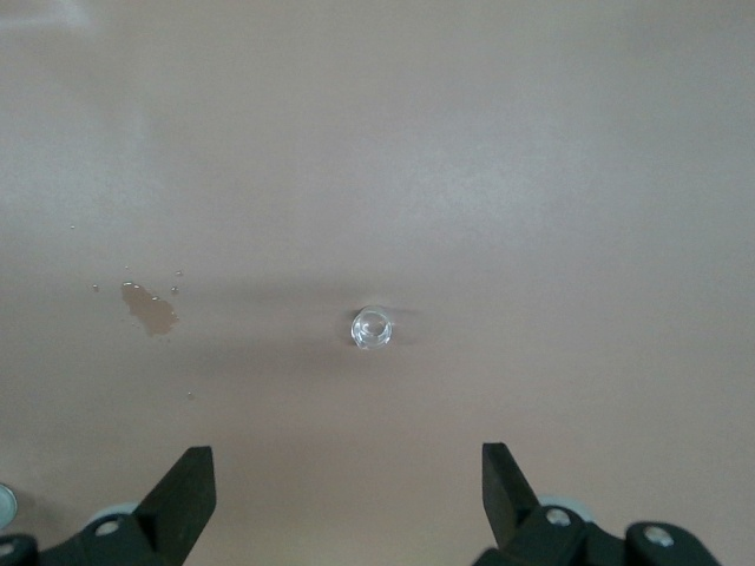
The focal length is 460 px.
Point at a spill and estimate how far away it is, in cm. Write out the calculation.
Position in the image: (149, 309)
Edges: (128, 281), (169, 330)
Span in the image = sqrt((169 - 128)^2 + (330 - 281)^2) = 64 px
Physical span ≈ 8.9 cm
Depth = focal length * physical span / span in the image = 460 * 8.9 / 64 = 64.0 cm
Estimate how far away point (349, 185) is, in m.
0.61
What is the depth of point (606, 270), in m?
0.61
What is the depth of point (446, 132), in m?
0.60
